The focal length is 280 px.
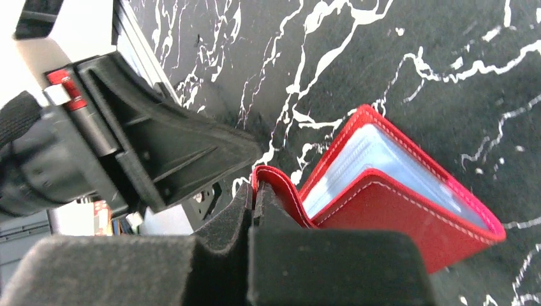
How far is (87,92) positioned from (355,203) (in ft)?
0.478

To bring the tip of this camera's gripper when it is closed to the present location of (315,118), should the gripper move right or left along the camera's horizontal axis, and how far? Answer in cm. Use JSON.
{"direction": "right", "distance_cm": 3.8}

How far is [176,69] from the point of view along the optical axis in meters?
0.343

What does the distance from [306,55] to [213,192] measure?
0.627 feet

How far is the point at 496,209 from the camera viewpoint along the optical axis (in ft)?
0.391

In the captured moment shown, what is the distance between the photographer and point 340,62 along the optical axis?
0.166m

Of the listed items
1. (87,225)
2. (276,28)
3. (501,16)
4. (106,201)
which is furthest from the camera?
(87,225)

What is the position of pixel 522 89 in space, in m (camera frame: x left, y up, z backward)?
(-0.098, 0.026, -0.107)

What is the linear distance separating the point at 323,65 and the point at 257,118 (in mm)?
79

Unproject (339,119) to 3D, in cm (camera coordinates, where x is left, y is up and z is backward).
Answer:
(-4.3, 2.3, -17.3)

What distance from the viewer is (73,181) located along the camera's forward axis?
164mm

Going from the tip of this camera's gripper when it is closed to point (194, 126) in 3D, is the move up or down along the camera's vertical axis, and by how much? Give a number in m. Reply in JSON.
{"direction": "up", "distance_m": 0.037}

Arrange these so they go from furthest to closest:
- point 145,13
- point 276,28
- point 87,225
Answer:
1. point 87,225
2. point 145,13
3. point 276,28

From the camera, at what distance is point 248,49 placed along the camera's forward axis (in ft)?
0.754

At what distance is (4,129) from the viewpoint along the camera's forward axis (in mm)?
147

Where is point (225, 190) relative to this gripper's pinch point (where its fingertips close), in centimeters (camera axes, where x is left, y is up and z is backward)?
(4.3, -2.1, -15.8)

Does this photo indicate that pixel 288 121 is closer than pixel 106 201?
No

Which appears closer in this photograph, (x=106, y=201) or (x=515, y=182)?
(x=515, y=182)

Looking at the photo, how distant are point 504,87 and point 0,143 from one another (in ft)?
0.806

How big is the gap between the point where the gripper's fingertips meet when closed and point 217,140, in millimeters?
57

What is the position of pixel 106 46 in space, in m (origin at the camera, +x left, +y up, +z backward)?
(0.314, 0.208, -0.523)

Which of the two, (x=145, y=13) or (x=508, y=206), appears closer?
(x=508, y=206)

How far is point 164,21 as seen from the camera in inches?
13.70

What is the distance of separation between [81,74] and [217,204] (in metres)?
0.217

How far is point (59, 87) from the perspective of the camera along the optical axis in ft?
0.442

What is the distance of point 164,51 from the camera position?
14.21 inches

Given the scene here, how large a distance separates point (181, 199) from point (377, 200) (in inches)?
5.21
